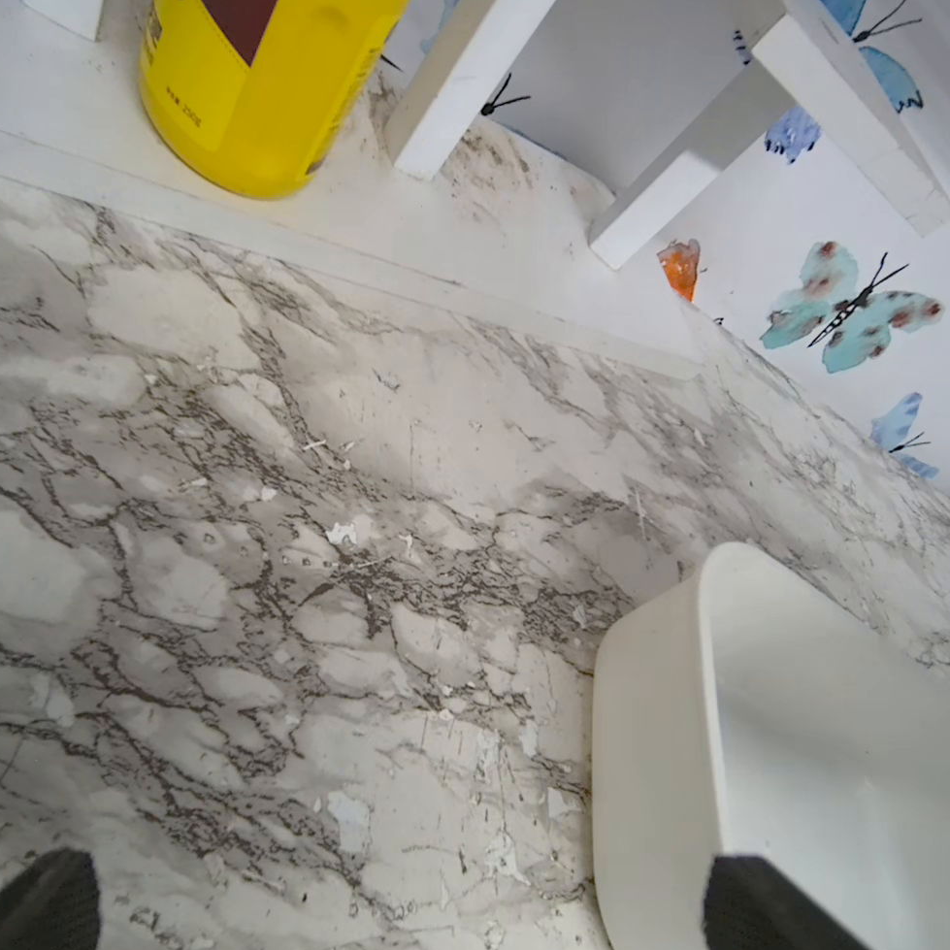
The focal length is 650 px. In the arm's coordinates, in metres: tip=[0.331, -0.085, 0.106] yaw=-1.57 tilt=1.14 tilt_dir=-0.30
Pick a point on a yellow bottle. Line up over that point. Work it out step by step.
Yellow bottle: at (278, 4)
Where the gripper would land: (188, 921)
Error right in the image ≈ -0.043 m, after correcting for the viewing angle (in raw pixels, the point is right of the landing spot)
Error up in the image ≈ 0.214 m
Image right, in the arm's axes = (cos(yaw), sin(yaw)) = (cos(-1.57), sin(-1.57)) = (0.001, -1.000)
Image up, in the arm's axes = (-sin(yaw), cos(yaw)) = (1.000, 0.001)
Move = error right × image right + error up × image up = -0.043 × (0.001, -1.000) + 0.214 × (1.000, 0.001) = (0.214, 0.043) m
Goal = tip + move = (0.331, -0.085) + (0.214, 0.043) = (0.545, -0.042) m
Length of the move = √(0.214² + 0.043²) = 0.218 m
Lined up to begin with (within 0.02 m)? 0.218 ≥ 0.02, so no
